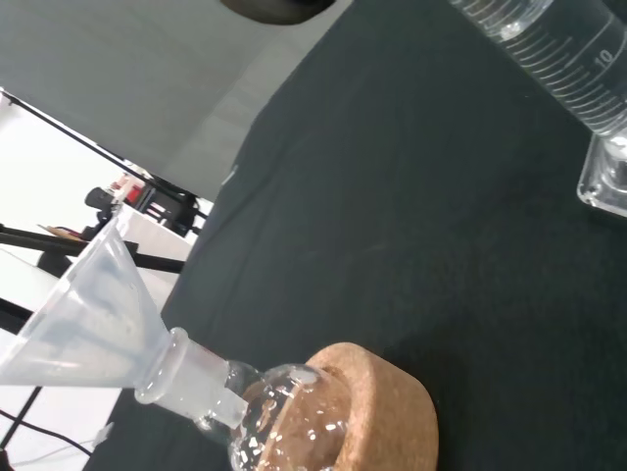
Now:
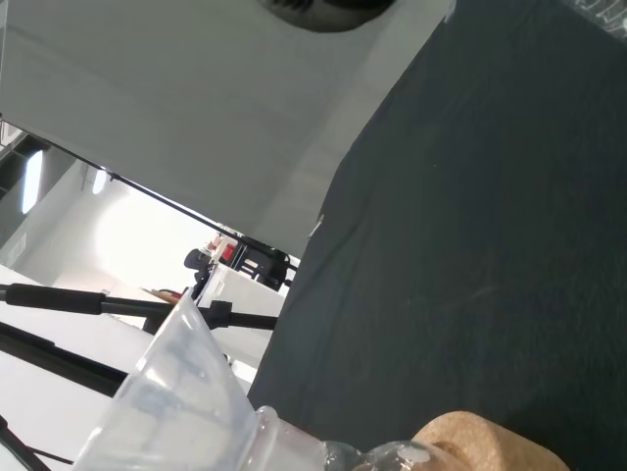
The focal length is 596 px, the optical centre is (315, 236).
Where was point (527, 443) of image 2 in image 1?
[396, 369]
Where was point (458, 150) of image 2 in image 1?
[370, 115]
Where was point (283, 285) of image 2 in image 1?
[190, 231]
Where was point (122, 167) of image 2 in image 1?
[24, 92]
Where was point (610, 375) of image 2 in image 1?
[467, 318]
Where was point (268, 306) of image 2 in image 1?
[175, 251]
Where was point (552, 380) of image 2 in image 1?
[423, 321]
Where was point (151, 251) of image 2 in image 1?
[49, 185]
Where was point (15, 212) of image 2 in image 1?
out of view
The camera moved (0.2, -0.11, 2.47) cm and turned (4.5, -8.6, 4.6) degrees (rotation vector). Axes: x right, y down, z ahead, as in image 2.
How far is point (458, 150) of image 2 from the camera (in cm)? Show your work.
Same point in image 1: (370, 115)
Lens distortion: small
Corrected for the turn = (370, 115) rotated by (-4.5, 8.6, -4.6) degrees = (453, 153)
Parallax in x = 453 - 458 = -5 px, too small to triangulate
Depth by eye ≈ 43.9 cm
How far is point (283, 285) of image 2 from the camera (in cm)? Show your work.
Same point in image 1: (190, 231)
Lens distortion: small
Corrected for the turn = (190, 231) rotated by (-4.5, 8.6, -4.6) degrees = (283, 284)
Parallax in y = 284 - 285 = -1 px, too small to triangulate
Depth by eye ≈ 375.5 cm
